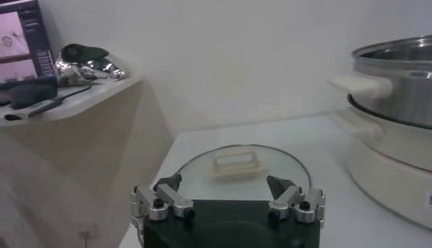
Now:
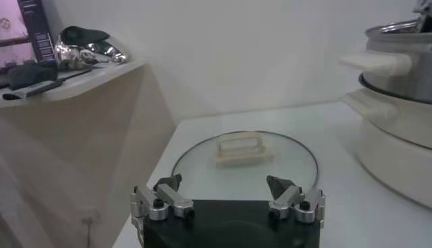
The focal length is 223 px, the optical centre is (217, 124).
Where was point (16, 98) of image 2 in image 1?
[18, 119]
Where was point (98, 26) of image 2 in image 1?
[97, 42]
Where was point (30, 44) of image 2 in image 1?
[30, 60]
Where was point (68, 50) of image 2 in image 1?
[68, 66]
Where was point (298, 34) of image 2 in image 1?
[291, 49]
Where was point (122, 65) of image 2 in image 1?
[121, 81]
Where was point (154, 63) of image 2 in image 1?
[152, 78]
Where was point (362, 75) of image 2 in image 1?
[349, 94]
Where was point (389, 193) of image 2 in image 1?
[379, 208]
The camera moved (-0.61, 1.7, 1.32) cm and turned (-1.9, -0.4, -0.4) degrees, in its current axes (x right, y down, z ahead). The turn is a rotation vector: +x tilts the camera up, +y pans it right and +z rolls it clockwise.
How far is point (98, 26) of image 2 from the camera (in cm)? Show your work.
Same point in image 1: (97, 42)
Lens distortion: small
With the camera's turn undone = (97, 42) rotated by (1.9, 0.4, 0.4) degrees = (98, 33)
Shift in y = 33 - 26 = 7 px, too small to triangulate
Estimated depth ≈ 63.3 cm
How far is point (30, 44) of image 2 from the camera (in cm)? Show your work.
Same point in image 1: (30, 60)
Lens distortion: small
With the camera's turn undone = (30, 60) rotated by (1.9, 0.4, 0.4) degrees = (31, 51)
Shift in y = 51 - 44 = 7 px, too small to triangulate
Estimated depth ≈ 63.7 cm
